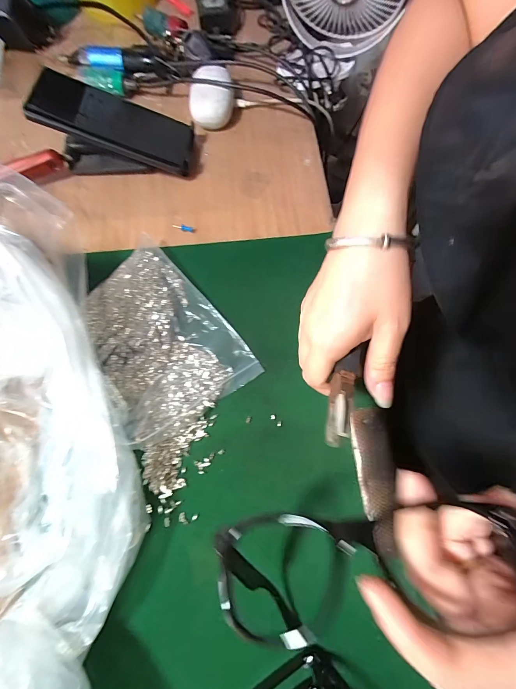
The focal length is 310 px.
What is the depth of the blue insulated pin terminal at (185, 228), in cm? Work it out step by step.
Opposite edges: (172, 224), (195, 231)
True span ≈ 2.8 cm
Span in pixels = √((195 − 172)² + (231 − 224)²) = 24 px
Depth = focal length × true span ÷ span in pixels = 310 × 2.8 ÷ 24 = 36.2 cm
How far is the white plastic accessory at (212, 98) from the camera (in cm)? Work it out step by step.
Opposite edges: (211, 65), (211, 131)
True span ≈ 8.7 cm
Span in pixels = 131 − 65 = 66 px
Depth = focal length × true span ÷ span in pixels = 310 × 8.7 ÷ 66 = 40.9 cm
